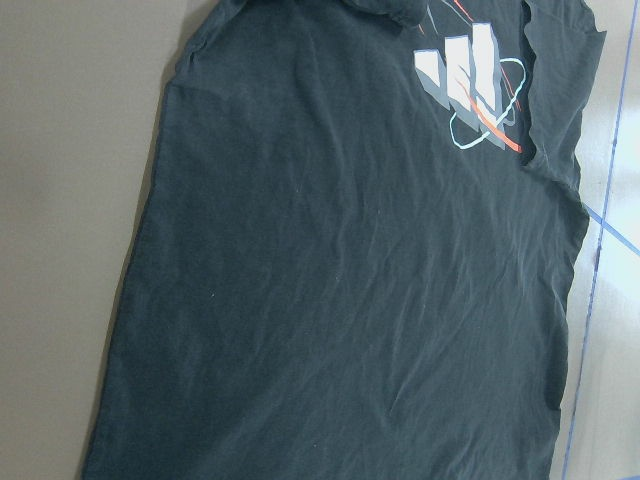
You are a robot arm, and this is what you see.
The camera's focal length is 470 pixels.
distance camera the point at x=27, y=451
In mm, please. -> 227 mm
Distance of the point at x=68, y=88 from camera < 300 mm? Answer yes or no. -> yes
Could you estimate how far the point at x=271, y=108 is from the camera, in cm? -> 31 cm
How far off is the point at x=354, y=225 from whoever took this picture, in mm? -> 359 mm
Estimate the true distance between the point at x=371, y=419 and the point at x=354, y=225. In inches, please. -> 6 in
